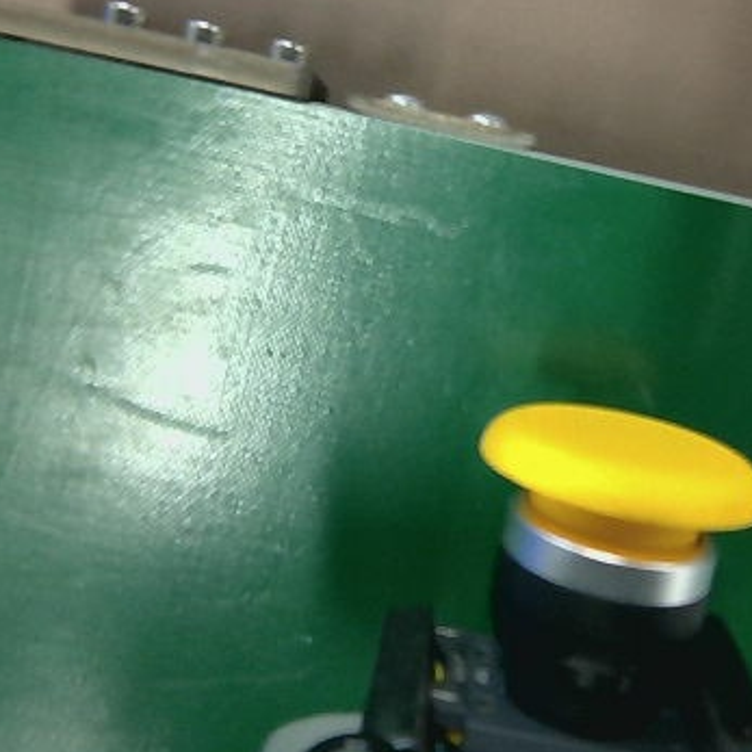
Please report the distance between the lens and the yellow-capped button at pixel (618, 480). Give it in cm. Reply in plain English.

Looking through the camera, the yellow-capped button at pixel (618, 480) is about 13.5 centimetres away.

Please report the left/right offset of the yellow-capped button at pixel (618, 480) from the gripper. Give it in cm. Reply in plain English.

I need to move sideways to line up with the yellow-capped button at pixel (618, 480), and the move is 0.5 centimetres to the right.

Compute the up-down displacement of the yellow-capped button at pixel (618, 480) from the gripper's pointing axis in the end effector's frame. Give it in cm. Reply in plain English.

To bring the jaws onto the yellow-capped button at pixel (618, 480) vertically in the wrist view, the gripper should travel 3.7 centimetres up.

